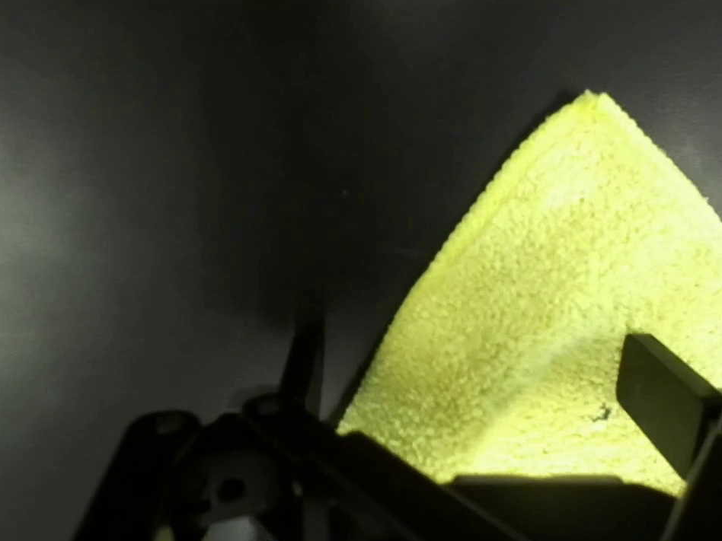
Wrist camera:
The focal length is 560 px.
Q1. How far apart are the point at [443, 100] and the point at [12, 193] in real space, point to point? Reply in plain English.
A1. From the point at [443, 100] to the point at [12, 193] it is 11.7 centimetres.

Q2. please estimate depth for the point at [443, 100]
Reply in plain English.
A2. The point at [443, 100] sits 14.7 centimetres from the camera.

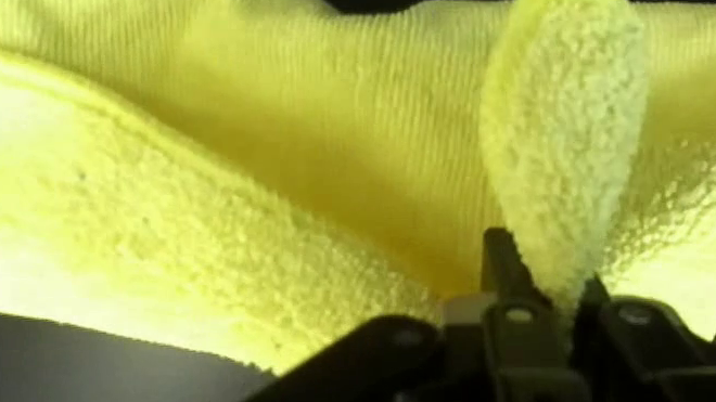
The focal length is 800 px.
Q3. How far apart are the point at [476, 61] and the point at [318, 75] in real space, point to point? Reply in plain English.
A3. From the point at [476, 61] to the point at [318, 75] it is 3.8 centimetres.

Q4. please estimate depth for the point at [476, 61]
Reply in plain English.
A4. The point at [476, 61] sits 18.4 centimetres from the camera.

